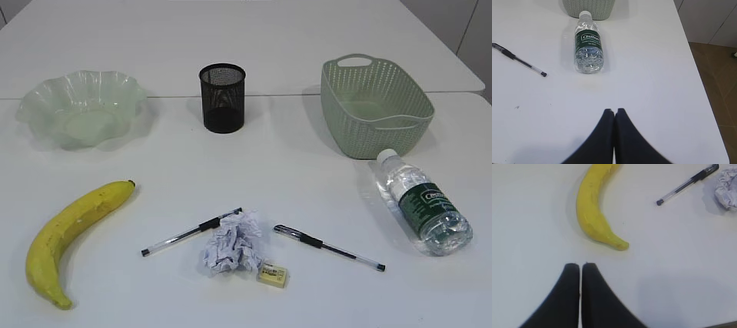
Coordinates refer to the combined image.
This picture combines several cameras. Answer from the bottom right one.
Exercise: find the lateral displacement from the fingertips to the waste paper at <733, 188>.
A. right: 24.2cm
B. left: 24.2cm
A. right: 24.2cm
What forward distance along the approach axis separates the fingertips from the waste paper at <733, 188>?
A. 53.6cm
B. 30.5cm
B. 30.5cm
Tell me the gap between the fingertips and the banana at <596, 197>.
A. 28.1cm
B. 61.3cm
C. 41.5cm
A. 28.1cm
